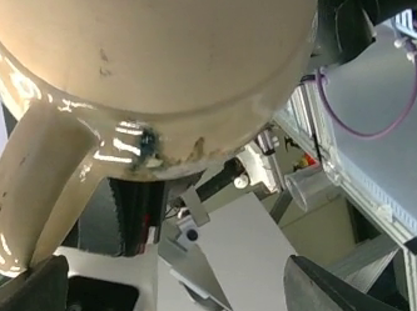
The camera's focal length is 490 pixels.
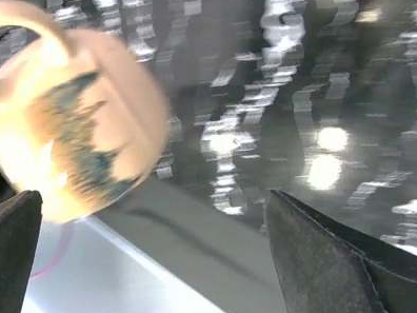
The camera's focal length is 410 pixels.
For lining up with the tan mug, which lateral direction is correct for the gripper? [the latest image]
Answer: left
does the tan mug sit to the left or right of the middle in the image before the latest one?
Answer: left
